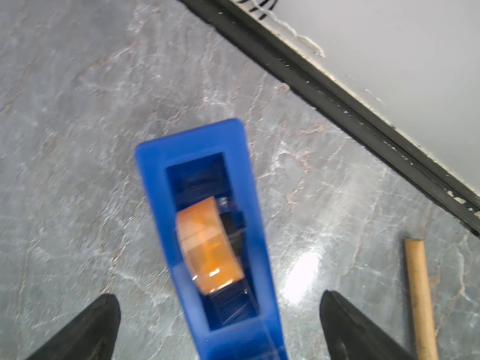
* **the bright-blue plastic tape dispenser at (201,144) horizontal side vs hand:** left
* **fingertips to the bright-blue plastic tape dispenser at (201,144) along approach axis (cm):** 4.3
* **Tool tip up/down in camera frame to the bright-blue plastic tape dispenser at (201,144):** up
